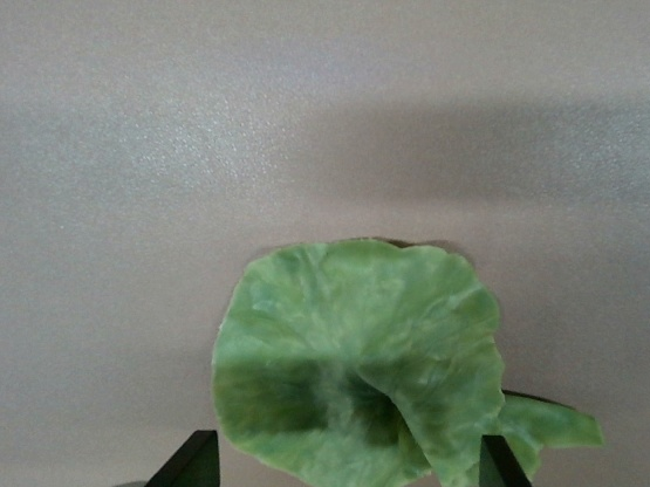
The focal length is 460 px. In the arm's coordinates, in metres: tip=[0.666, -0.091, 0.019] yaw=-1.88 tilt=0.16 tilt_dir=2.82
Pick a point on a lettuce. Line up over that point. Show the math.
Lettuce: at (357, 370)
Going straight down, the gripper lands at: (352, 429)
Offset right in the picture ≈ 0.003 m
Offset up in the picture ≈ 0.028 m
Picture right, in the arm's axes = (cos(yaw), sin(yaw)) = (cos(-1.88), sin(-1.88)) = (-0.304, -0.953)
Picture up, in the arm's axes = (-sin(yaw), cos(yaw)) = (0.953, -0.304)
Move = offset right × picture right + offset up × picture up = 0.003 × (-0.304, -0.953) + 0.028 × (0.953, -0.304) = (0.026, -0.011) m
New position = tip + move = (0.666, -0.091) + (0.026, -0.011) = (0.692, -0.102) m
Distance to move = √(0.026² + (-0.011)²) = 0.028 m
Lined up already (within 0.02 m)? 0.028 ≥ 0.02, so no
